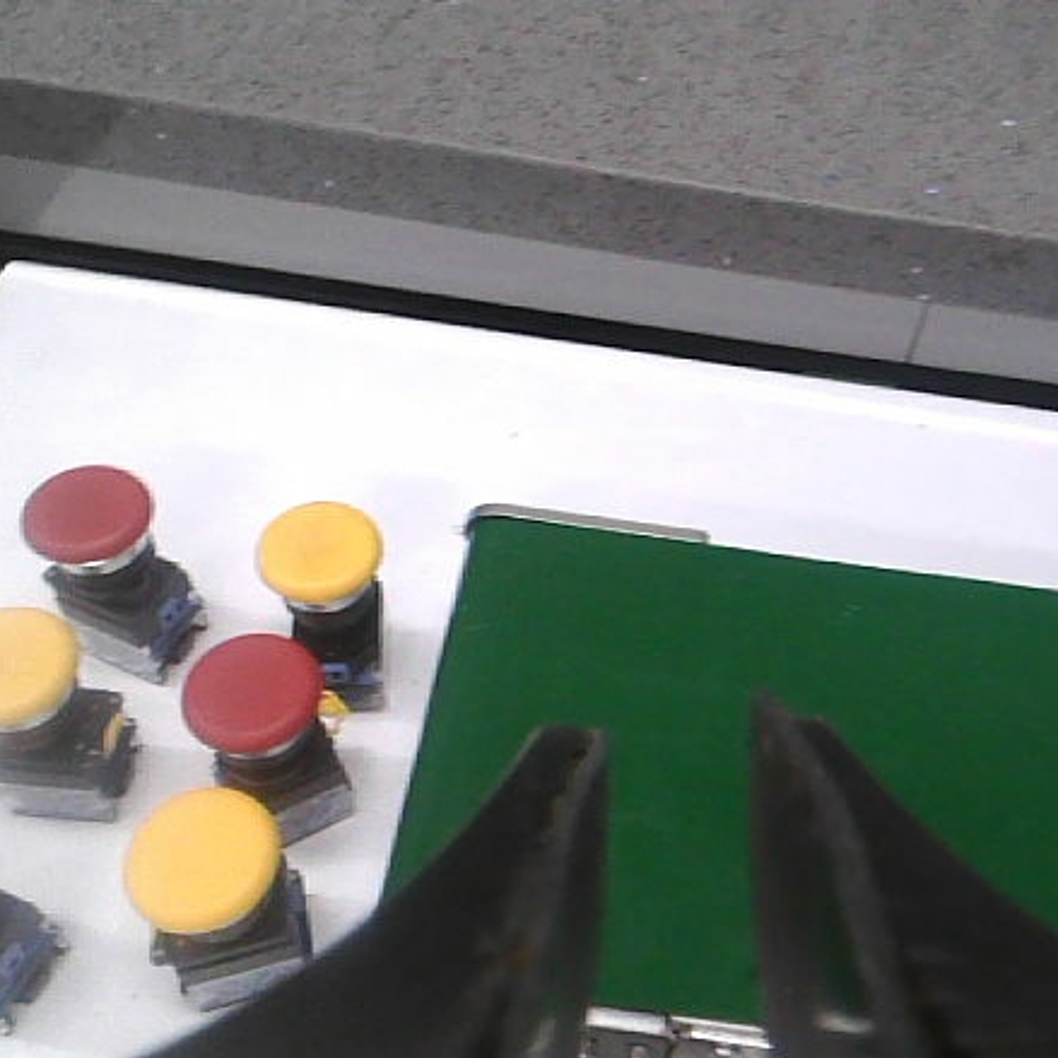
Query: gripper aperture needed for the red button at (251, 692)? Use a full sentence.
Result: For the red button at (251, 692), the width is 0.036 m.
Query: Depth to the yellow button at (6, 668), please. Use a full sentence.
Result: The camera sees the yellow button at (6, 668) at a depth of 0.330 m.
